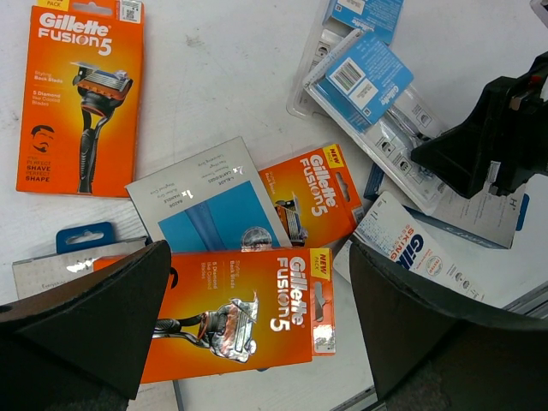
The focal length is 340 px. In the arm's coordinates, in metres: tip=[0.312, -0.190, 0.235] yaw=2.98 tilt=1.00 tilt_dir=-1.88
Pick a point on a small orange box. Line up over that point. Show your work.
Small orange box: at (84, 60)
Spot straight below the gripper: (228, 245)
Error right in the image ≈ -0.140 m
Error up in the image ≈ 0.174 m
Image right, in the arm's axes = (cos(yaw), sin(yaw)) = (cos(2.98), sin(2.98)) = (-0.987, 0.161)
Image up, in the arm's axes = (-sin(yaw), cos(yaw)) = (-0.161, -0.987)
Move = error right × image right + error up × image up = -0.140 × (-0.987, 0.161) + 0.174 × (-0.161, -0.987) = (0.110, -0.194) m
Target = tip + move = (0.312, -0.190) + (0.110, -0.194) = (0.422, -0.384) m
Distance to move = √(0.110² + (-0.194)²) = 0.223 m
Lined up already (within 0.02 m)? 0.223 ≥ 0.02, so no
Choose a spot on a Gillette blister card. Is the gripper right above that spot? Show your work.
Gillette blister card: at (241, 312)
Spot straight below the gripper: (228, 245)
Error right in the image ≈ 0.010 m
Error up in the image ≈ -0.055 m
Image right, in the arm's axes = (cos(yaw), sin(yaw)) = (cos(2.98), sin(2.98)) = (-0.987, 0.161)
Image up, in the arm's axes = (-sin(yaw), cos(yaw)) = (-0.161, -0.987)
Move = error right × image right + error up × image up = 0.010 × (-0.987, 0.161) + (-0.055) × (-0.161, -0.987) = (-0.001, 0.056) m
Target = tip + move = (0.312, -0.190) + (-0.001, 0.056) = (0.311, -0.134) m
Distance to move = √((-0.001)² + 0.056²) = 0.056 m
Lined up (within 0.02 m)? 0.056 ≥ 0.02, so no
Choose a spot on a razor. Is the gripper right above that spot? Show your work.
Razor: at (104, 90)
Spot straight below the gripper: (228, 245)
Error right in the image ≈ -0.121 m
Error up in the image ≈ 0.146 m
Image right, in the arm's axes = (cos(yaw), sin(yaw)) = (cos(2.98), sin(2.98)) = (-0.987, 0.161)
Image up, in the arm's axes = (-sin(yaw), cos(yaw)) = (-0.161, -0.987)
Move = error right × image right + error up × image up = -0.121 × (-0.987, 0.161) + 0.146 × (-0.161, -0.987) = (0.096, -0.164) m
Target = tip + move = (0.312, -0.190) + (0.096, -0.164) = (0.408, -0.354) m
Distance to move = √(0.096² + (-0.164)²) = 0.190 m
Lined up (within 0.02 m)? 0.190 ≥ 0.02, so no
